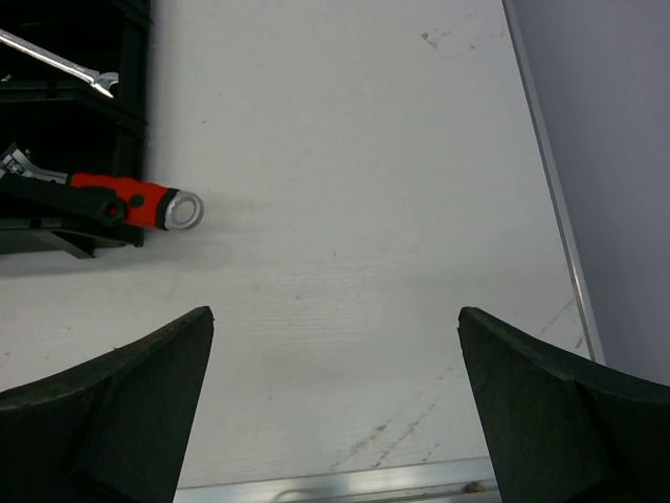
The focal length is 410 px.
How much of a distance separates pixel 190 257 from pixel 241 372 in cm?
11.4

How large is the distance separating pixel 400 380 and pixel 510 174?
0.781ft

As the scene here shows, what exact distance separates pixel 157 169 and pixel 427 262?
0.275 meters

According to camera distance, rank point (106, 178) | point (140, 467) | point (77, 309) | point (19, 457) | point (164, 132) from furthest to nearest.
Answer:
point (164, 132), point (77, 309), point (106, 178), point (140, 467), point (19, 457)

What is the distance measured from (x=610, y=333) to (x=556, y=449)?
379 millimetres

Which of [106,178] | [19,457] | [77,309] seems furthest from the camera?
[77,309]

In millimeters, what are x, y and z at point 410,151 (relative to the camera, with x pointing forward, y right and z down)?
(424, 73, -106)

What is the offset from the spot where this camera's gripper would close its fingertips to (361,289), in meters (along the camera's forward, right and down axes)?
(0.228, 0.021, 0.009)

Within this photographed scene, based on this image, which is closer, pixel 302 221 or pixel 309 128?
pixel 302 221

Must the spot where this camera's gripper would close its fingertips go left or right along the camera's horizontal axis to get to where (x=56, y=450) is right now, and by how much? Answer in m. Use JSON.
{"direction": "left", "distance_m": 0.045}

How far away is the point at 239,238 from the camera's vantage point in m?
0.383

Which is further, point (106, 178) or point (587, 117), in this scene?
point (587, 117)

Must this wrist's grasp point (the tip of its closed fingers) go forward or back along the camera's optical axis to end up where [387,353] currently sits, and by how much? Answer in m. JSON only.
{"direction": "forward", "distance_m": 0.213}

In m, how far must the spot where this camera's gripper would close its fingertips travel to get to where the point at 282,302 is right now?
0.226

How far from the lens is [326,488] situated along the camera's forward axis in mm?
327

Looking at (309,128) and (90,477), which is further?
(309,128)

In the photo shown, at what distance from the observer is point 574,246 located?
1.339 feet

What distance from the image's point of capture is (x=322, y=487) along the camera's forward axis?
32.7 cm

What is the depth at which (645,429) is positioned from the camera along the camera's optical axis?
0.195 feet

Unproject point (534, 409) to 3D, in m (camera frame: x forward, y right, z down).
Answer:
(0.093, 0.044, 0.035)

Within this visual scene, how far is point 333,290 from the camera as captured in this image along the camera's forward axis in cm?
37.5

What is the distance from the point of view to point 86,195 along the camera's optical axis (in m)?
0.316

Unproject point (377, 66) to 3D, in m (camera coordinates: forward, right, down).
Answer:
(0.453, 0.041, -0.208)

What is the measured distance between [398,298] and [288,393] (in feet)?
0.418

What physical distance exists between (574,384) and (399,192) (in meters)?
0.342

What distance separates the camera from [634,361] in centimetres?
37.6

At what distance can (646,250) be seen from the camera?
1.196 feet
